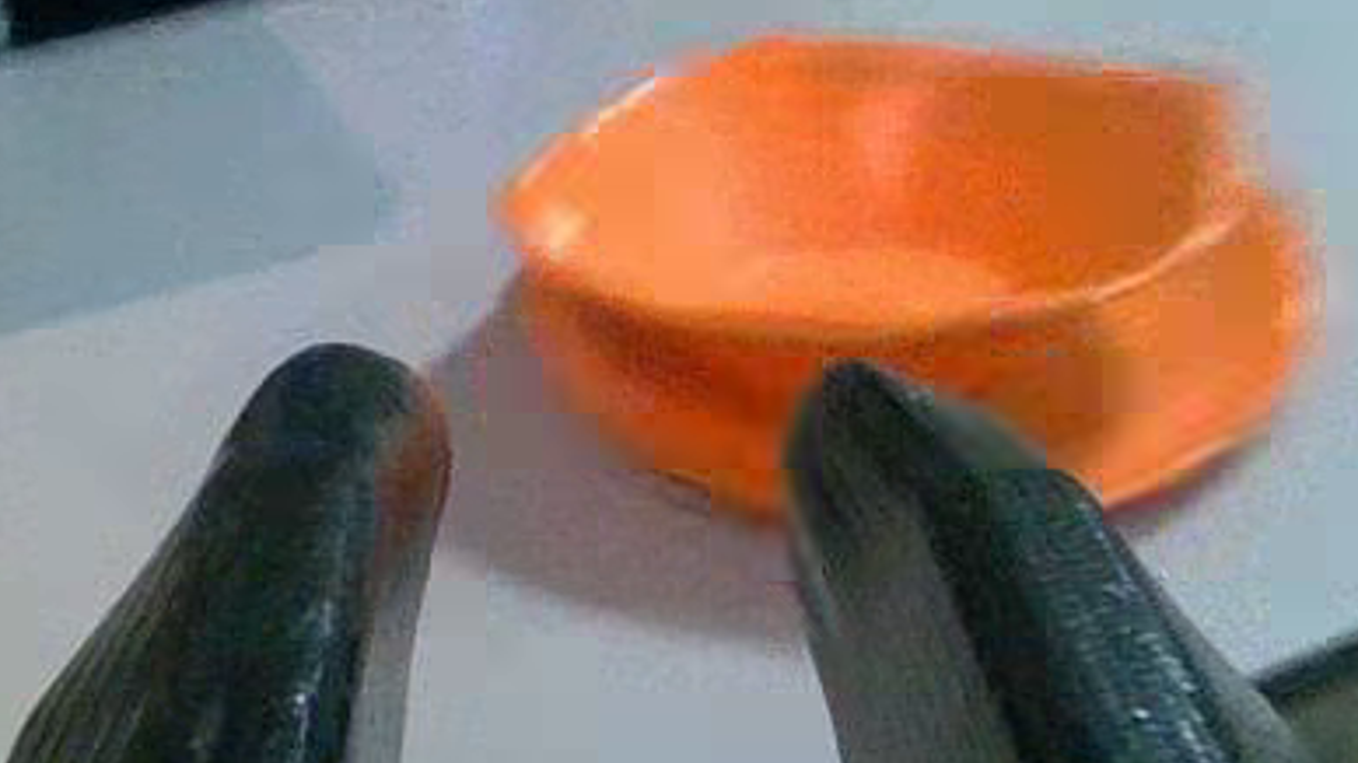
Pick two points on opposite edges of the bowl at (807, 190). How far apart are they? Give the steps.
Real span ≈ 18.0 cm
Edge pixels: (521, 172), (1234, 219)
Span in pixels = √((1234 − 521)² + (219 − 172)²) = 715 px
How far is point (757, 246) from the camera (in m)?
0.428
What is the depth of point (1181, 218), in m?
0.354
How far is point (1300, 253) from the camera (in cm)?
37.4
